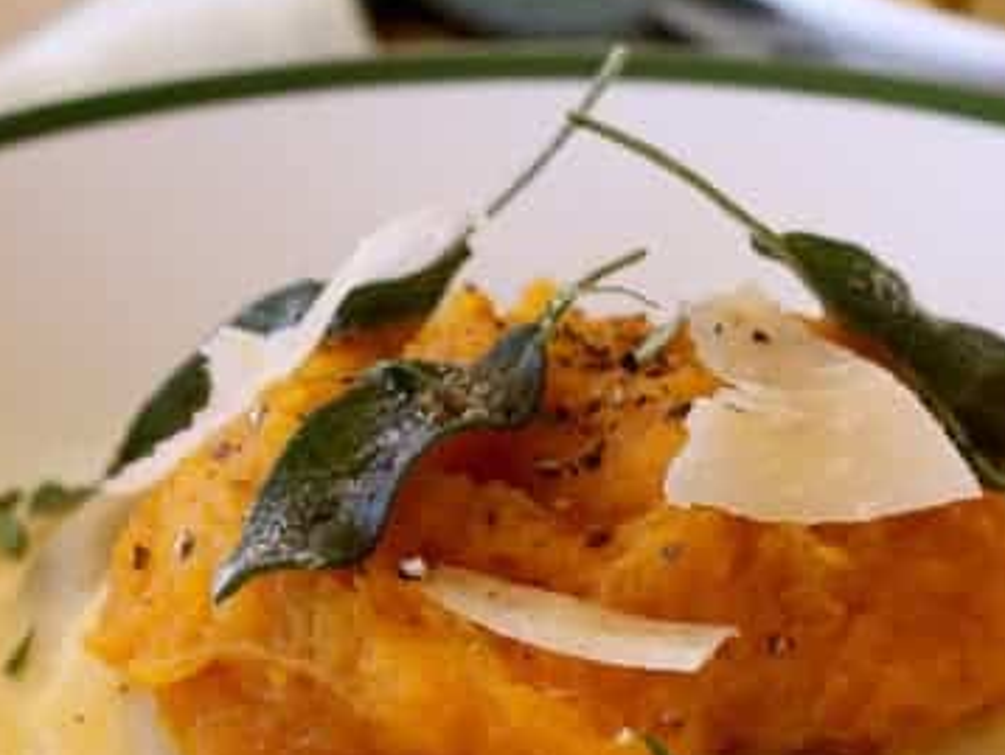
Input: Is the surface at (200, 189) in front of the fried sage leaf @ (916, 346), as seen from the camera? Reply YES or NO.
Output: NO.
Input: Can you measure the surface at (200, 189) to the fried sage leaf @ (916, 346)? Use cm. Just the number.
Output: 13.9
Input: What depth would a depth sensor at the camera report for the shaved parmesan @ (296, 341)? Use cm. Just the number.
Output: 43.1
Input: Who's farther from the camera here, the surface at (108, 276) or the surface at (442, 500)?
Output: surface at (108, 276)
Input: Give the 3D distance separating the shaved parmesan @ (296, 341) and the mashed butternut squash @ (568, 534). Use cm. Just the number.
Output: 4.5
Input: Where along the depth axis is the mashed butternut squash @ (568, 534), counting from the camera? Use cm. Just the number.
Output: 40.2
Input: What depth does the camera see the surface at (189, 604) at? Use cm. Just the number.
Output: 40.7
